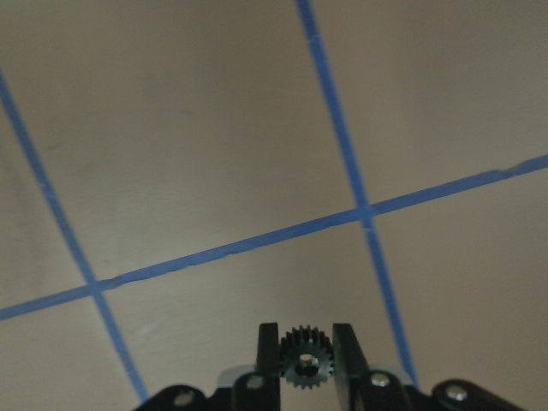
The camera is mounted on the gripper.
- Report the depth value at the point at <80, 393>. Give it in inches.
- 14.5 inches
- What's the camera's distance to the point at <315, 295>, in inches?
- 13.3 inches
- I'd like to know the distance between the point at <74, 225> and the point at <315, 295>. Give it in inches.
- 8.2 inches
